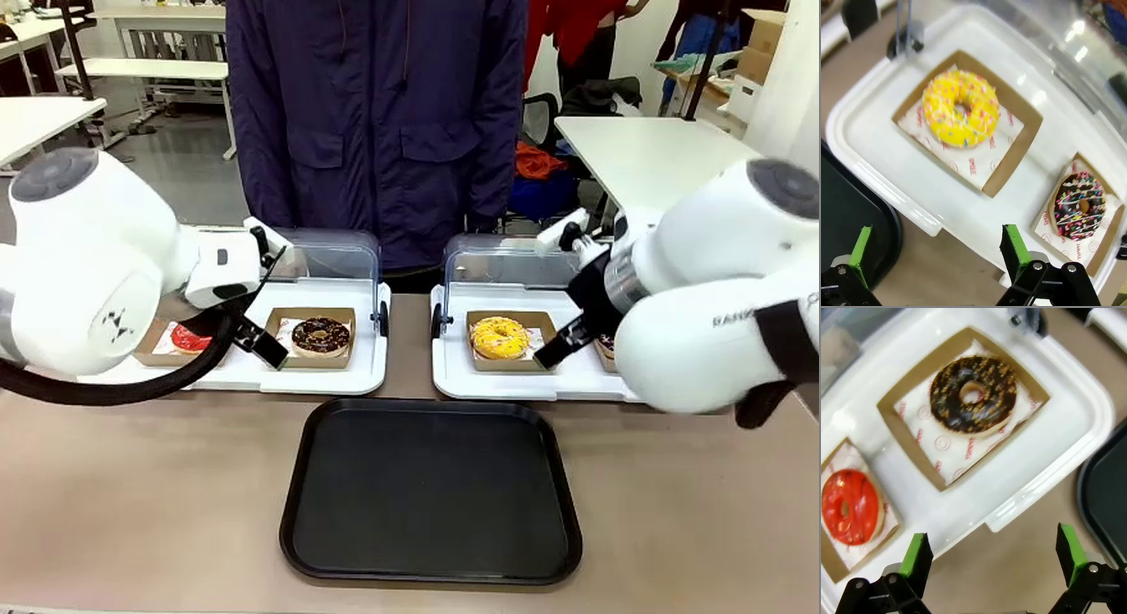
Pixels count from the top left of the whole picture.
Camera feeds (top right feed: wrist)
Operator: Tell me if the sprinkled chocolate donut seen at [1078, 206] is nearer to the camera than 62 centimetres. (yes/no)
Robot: yes
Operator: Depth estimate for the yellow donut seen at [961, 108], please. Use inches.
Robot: I'd estimate 10.7 inches.
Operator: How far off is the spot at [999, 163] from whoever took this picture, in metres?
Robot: I'd say 0.285 metres.
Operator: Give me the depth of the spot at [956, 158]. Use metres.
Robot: Looks like 0.270 metres.
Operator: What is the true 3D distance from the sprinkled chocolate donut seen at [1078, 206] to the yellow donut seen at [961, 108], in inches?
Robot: Looks like 7.7 inches.
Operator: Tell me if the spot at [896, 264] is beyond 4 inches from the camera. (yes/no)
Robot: yes
